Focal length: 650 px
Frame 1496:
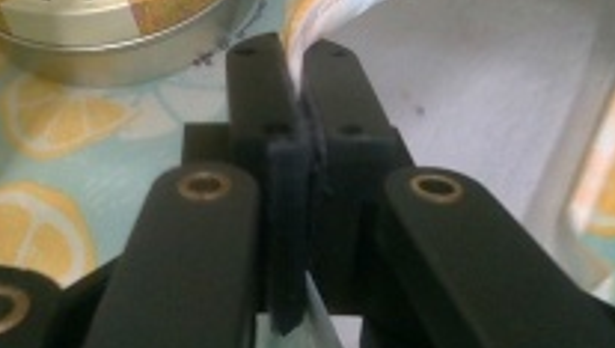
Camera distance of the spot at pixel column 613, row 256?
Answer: 7.3 inches.
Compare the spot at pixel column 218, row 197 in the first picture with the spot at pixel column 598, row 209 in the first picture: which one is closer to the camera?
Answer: The spot at pixel column 218, row 197 in the first picture.
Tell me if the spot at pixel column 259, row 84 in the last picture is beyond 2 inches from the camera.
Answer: Yes.
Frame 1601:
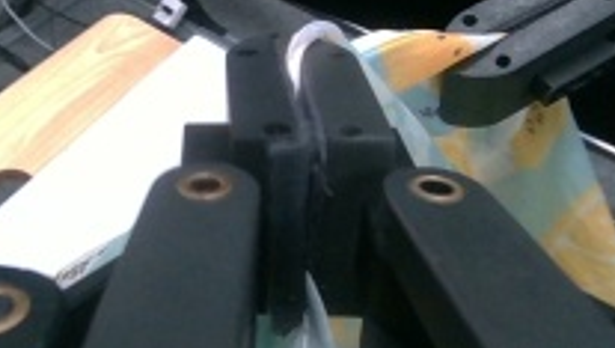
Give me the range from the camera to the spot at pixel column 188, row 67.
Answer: 24.3 inches.
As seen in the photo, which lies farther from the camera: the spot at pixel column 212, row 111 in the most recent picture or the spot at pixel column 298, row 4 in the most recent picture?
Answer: The spot at pixel column 298, row 4 in the most recent picture.
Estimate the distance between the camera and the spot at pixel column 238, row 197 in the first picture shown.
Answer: 2.9 inches.
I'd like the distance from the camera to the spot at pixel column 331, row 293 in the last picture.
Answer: 3.5 inches.
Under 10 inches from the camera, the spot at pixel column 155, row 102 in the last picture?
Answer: No.
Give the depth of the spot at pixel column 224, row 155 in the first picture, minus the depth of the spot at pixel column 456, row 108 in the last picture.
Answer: -2.7 inches.
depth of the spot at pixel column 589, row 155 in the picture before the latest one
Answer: 7.6 inches.
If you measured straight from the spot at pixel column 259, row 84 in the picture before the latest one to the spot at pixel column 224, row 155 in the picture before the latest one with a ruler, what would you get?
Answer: 0.5 inches.
